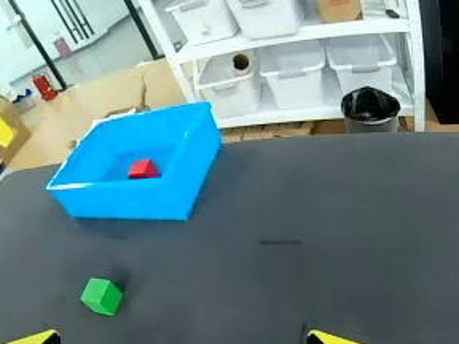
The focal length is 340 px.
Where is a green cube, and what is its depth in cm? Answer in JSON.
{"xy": [101, 298], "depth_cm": 34.4}
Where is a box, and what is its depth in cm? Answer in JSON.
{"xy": [91, 196], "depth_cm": 44.6}
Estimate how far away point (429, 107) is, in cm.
137.7
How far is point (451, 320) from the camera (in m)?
0.210
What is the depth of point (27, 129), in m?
3.239
